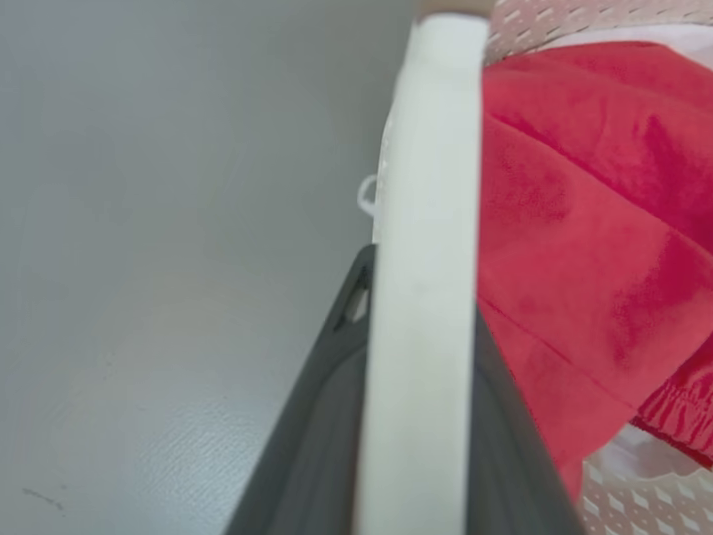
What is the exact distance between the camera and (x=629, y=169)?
132 millimetres

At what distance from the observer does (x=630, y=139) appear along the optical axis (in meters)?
0.129

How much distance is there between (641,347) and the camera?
4.97 inches

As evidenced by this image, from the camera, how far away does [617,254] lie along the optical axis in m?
0.127

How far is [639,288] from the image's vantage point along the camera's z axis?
0.128 meters

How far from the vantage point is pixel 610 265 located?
0.126 meters

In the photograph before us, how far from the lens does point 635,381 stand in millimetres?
127

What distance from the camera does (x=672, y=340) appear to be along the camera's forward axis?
0.126m

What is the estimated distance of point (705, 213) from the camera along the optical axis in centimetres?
13.7
